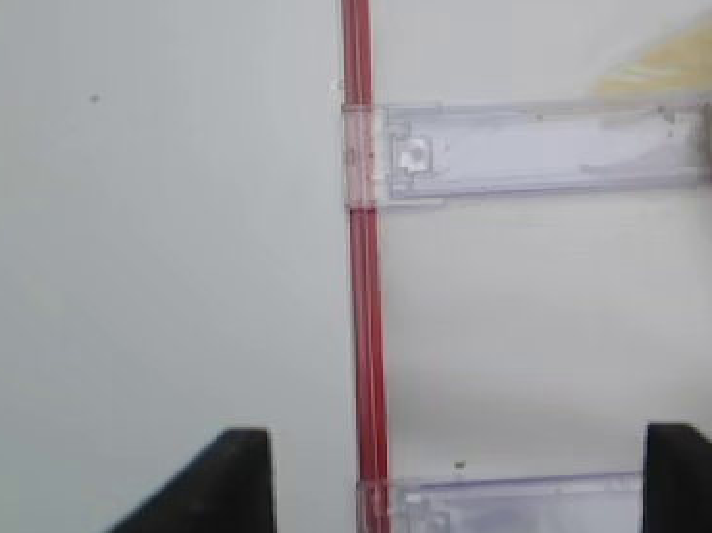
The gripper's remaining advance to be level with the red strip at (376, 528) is 17.7 cm.
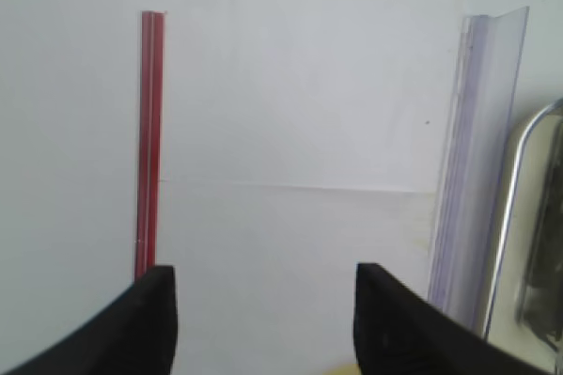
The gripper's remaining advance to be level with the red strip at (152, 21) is 14.1 cm.
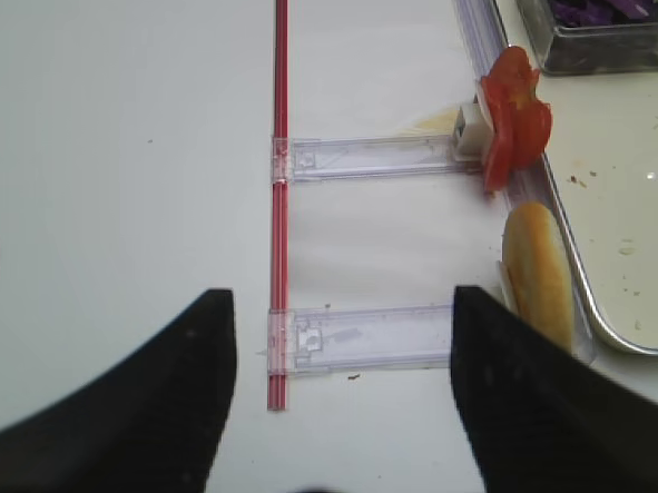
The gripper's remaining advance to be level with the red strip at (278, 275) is 21.0 cm.
